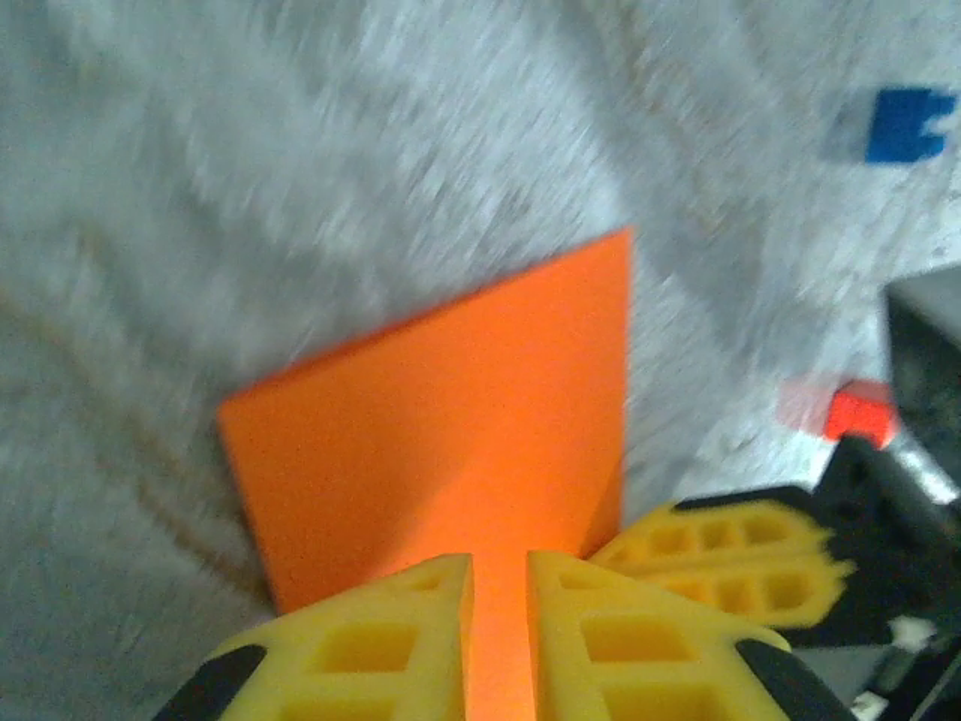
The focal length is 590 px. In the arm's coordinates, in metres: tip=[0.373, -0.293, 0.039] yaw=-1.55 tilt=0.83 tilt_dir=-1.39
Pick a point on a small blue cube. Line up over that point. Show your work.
Small blue cube: pixel (903, 138)
Going straight down, the gripper lands at: (413, 531)
Offset right in the picture ≈ 0.263 m
Offset up in the picture ≈ 0.071 m
Picture right, in the arm's axes = (cos(yaw), sin(yaw)) = (cos(-1.55), sin(-1.55)) = (0.021, -1.000)
Picture up, in the arm's axes = (-sin(yaw), cos(yaw)) = (1.000, 0.021)
Move = offset right × picture right + offset up × picture up = 0.263 × (0.021, -1.000) + 0.071 × (1.000, 0.021) = (0.077, -0.262) m
Goal = tip + move = (0.373, -0.293) + (0.077, -0.262) = (0.450, -0.555) m
Length of the move = √(0.077² + (-0.262)²) = 0.273 m
Lined up already (within 0.02 m)? 0.273 ≥ 0.02, so no
